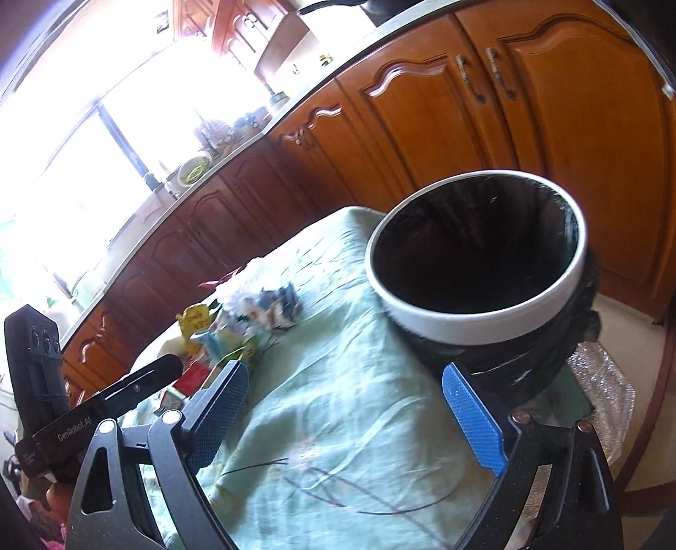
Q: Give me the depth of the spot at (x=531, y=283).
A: approximately 0.239 m
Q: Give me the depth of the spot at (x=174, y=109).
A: approximately 1.375 m
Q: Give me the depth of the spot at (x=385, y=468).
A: approximately 0.126 m
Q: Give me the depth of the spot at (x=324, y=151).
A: approximately 0.983 m
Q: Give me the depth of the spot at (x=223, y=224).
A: approximately 1.358 m
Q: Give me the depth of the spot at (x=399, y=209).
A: approximately 0.261 m
